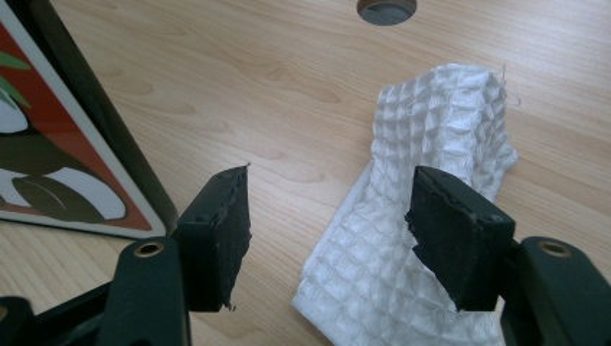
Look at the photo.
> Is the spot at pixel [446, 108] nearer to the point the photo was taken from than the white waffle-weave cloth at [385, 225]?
Yep
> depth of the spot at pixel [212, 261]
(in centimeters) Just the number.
7
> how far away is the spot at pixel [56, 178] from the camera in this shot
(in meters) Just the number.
0.17
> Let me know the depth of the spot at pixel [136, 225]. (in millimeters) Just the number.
189
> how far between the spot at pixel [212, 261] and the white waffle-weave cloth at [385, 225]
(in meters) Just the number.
0.11
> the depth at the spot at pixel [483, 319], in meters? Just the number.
0.11
